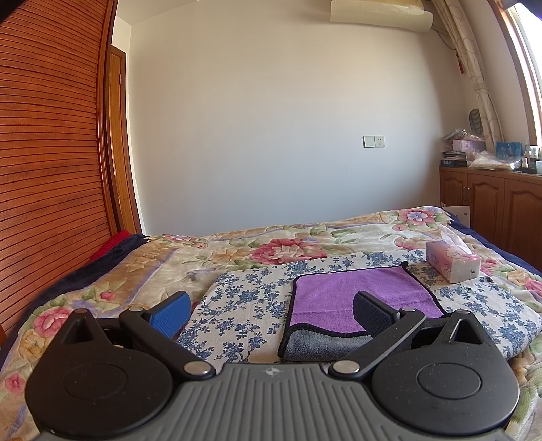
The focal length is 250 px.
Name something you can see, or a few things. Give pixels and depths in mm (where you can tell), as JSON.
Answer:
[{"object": "wooden wardrobe", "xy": [50, 169]}, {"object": "floral quilt", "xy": [271, 247], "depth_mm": 966}, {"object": "blue-flowered cloth", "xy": [244, 299], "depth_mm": 553}, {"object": "purple towel", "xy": [352, 291]}]

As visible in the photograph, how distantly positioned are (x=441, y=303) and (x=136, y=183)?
2.20 metres

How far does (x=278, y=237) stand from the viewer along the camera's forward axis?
104.8 centimetres

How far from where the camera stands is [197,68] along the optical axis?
1.64 m

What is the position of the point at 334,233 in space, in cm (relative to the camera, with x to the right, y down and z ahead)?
(25.0, -0.4, 102.5)

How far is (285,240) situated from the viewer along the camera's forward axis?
101.0 centimetres

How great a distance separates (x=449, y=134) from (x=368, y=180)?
2.727ft

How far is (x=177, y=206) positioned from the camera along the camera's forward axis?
6.395 ft

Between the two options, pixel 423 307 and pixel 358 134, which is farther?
pixel 358 134

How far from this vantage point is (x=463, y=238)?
2.447 feet

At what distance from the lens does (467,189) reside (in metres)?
1.38

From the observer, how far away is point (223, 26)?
1.52 m

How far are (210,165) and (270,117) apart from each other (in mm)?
588

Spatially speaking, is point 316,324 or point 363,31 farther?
point 363,31

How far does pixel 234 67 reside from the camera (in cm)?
163.1

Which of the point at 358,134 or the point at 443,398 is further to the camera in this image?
the point at 358,134

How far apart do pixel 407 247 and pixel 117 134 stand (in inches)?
82.20

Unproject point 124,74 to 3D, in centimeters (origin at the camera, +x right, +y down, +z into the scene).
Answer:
(-130.9, -140.3, 158.0)
